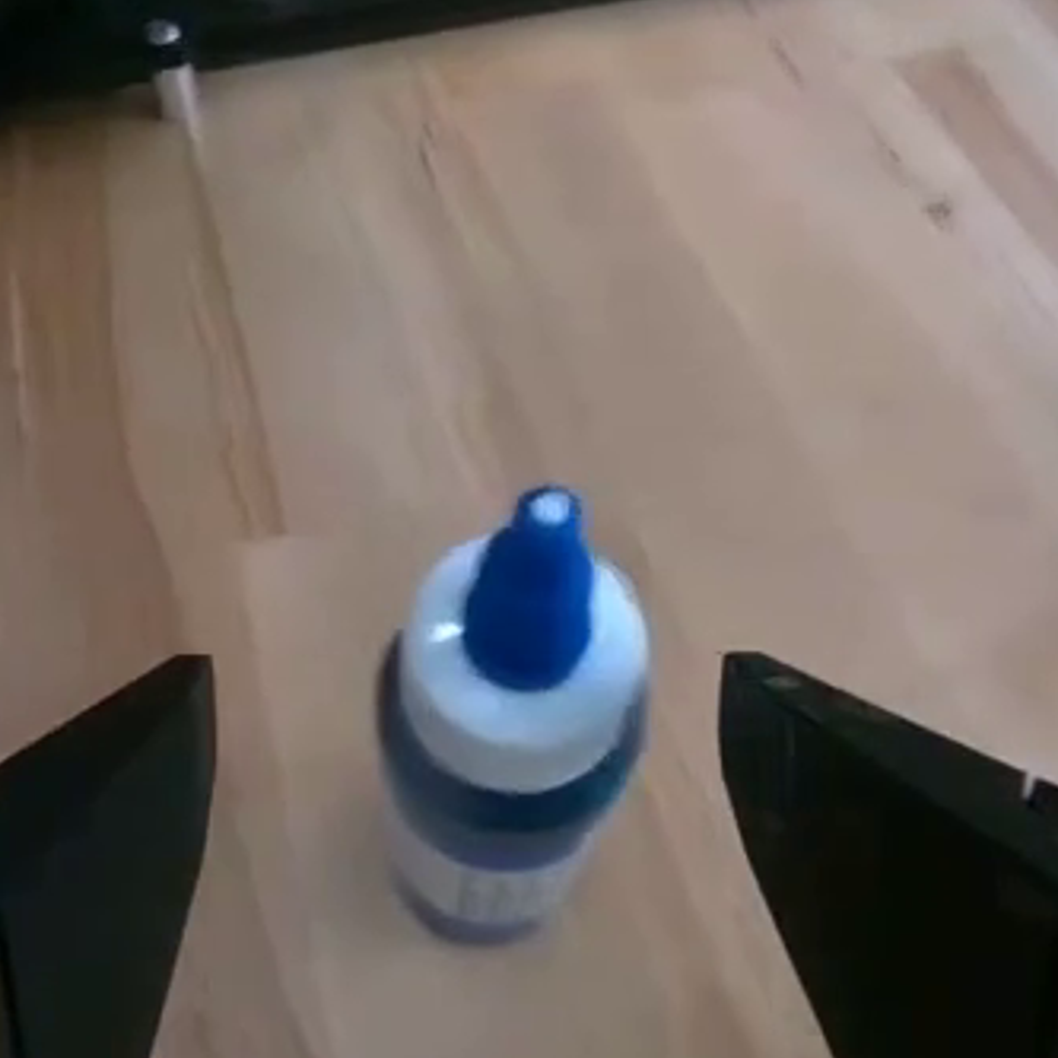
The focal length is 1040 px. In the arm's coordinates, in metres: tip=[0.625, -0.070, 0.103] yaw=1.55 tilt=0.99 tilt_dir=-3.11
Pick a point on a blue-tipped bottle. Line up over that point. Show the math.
Blue-tipped bottle: pixel (509, 751)
Where the gripper would land: (487, 709)
Error right in the picture ≈ 0.003 m
Error up in the picture ≈ -0.003 m
Picture right, in the arm's axes = (cos(yaw), sin(yaw)) = (cos(1.55), sin(1.55)) = (0.021, 1.000)
Picture up, in the arm's axes = (-sin(yaw), cos(yaw)) = (-1.000, 0.021)
Move = error right × picture right + error up × picture up = 0.003 × (0.021, 1.000) + (-0.003) × (-1.000, 0.021) = (0.003, 0.003) m
New position = tip + move = (0.625, -0.070) + (0.003, 0.003) = (0.628, -0.067) m
Length of the move = √(0.003² + 0.003²) = 0.004 m
Lined up already (within 0.02 m)? 0.004 < 0.02, so yes
